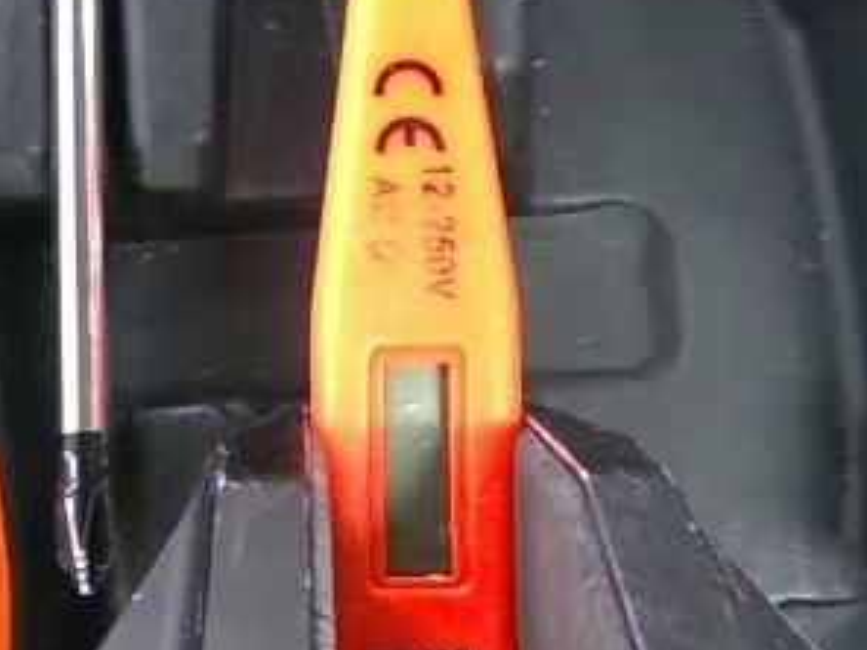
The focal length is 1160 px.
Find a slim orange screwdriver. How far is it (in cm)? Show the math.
Location: (405, 440)
Opposite edges: (315, 358), (520, 355)
Apparent span = √((520 - 315)² + (358 - 355)²) = 205 px
Actual span ≈ 1.6 cm
Distance = focal length · actual span / apparent span = 1160 · 1.6 / 205 = 9.1 cm
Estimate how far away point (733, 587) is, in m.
0.071
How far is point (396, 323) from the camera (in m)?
0.091
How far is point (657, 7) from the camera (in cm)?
13.1
